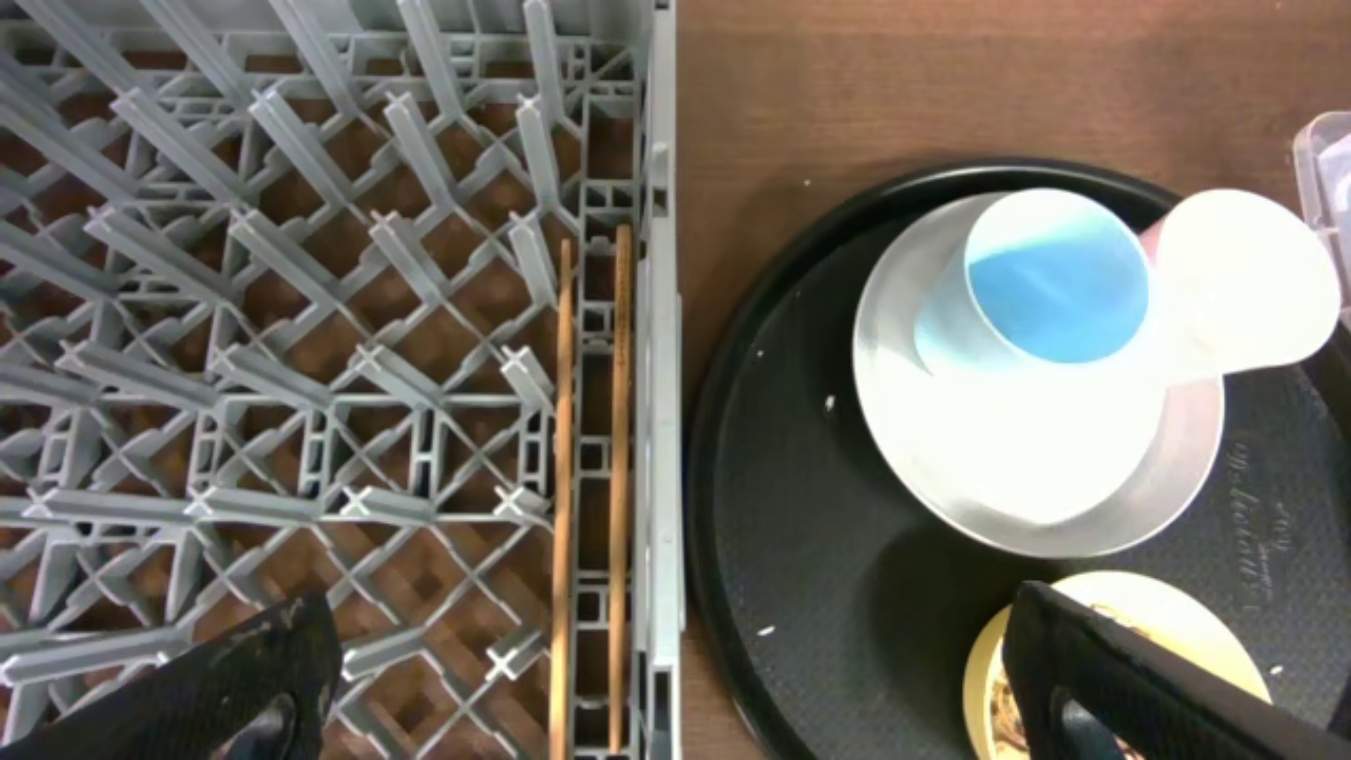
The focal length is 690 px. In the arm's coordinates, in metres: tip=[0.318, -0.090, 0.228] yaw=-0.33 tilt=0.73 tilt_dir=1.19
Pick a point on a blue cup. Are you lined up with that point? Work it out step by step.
Blue cup: at (1039, 296)
Spot straight below the gripper: (652, 596)
Gap right in the image ~ 0.173 m
Gap up in the image ~ 0.129 m
Image right, in the arm's axes = (cos(yaw), sin(yaw)) = (cos(-0.33), sin(-0.33)) = (0.946, -0.324)
Image up, in the arm's axes = (-sin(yaw), cos(yaw)) = (0.324, 0.946)
Move = gap right * image right + gap up * image up = 0.173 * (0.946, -0.324) + 0.129 * (0.324, 0.946) = (0.205, 0.066) m
New position = tip + move = (0.318, -0.090) + (0.205, 0.066) = (0.523, -0.024) m
Length of the move = sqrt(0.205**2 + 0.066**2) = 0.215 m
Lined up (within 0.02 m)? 0.215 >= 0.02, so no
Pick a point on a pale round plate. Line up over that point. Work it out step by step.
Pale round plate: at (1058, 465)
Spot straight below the gripper: (652, 596)
Gap right in the image ~ 0.204 m
Gap up in the image ~ 0.061 m
Image right, in the arm's axes = (cos(yaw), sin(yaw)) = (cos(-0.33), sin(-0.33)) = (0.946, -0.324)
Image up, in the arm's axes = (-sin(yaw), cos(yaw)) = (0.324, 0.946)
Move = gap right * image right + gap up * image up = 0.204 * (0.946, -0.324) + 0.061 * (0.324, 0.946) = (0.213, -0.008) m
New position = tip + move = (0.318, -0.090) + (0.213, -0.008) = (0.531, -0.098) m
Length of the move = sqrt(0.213**2 + (-0.008)**2) = 0.213 m
Lined up already (within 0.02 m)? 0.213 >= 0.02, so no
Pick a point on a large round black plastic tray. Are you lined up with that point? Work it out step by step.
Large round black plastic tray: at (847, 592)
Spot straight below the gripper: (652, 596)
Gap right in the image ~ 0.093 m
Gap up in the image ~ -0.001 m
Image right, in the arm's axes = (cos(yaw), sin(yaw)) = (cos(-0.33), sin(-0.33)) = (0.946, -0.324)
Image up, in the arm's axes = (-sin(yaw), cos(yaw)) = (0.324, 0.946)
Move = gap right * image right + gap up * image up = 0.093 * (0.946, -0.324) + (-0.001) * (0.324, 0.946) = (0.088, -0.031) m
New position = tip + move = (0.318, -0.090) + (0.088, -0.031) = (0.406, -0.121) m
Length of the move = sqrt(0.088**2 + (-0.031)**2) = 0.093 m
Lined up (within 0.02 m)? 0.093 >= 0.02, so no
